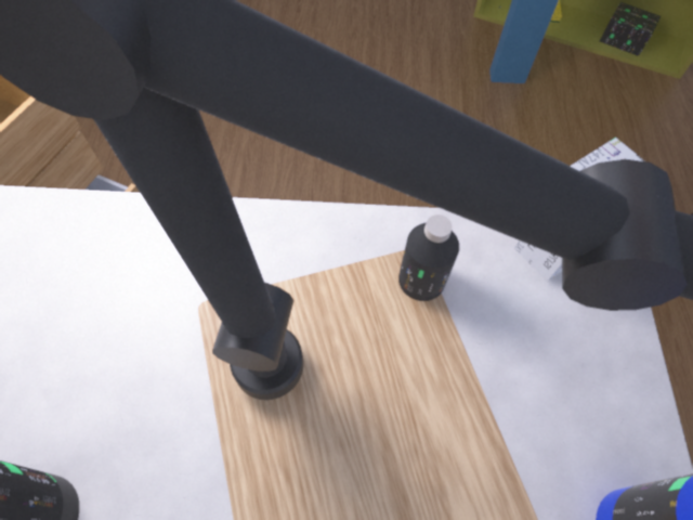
Depth-wise, the bottle at (428, 259) or the spot at pixel (484, 220): which comes first?
spot at pixel (484, 220)
Is the spot at pixel (263, 118) or is the spot at pixel (391, 492) the farther one from the camera?
spot at pixel (391, 492)
How far does the bottle at (428, 259) sit from the spot at pixel (263, 118)? Use centimetres. Roughly is fine.
40
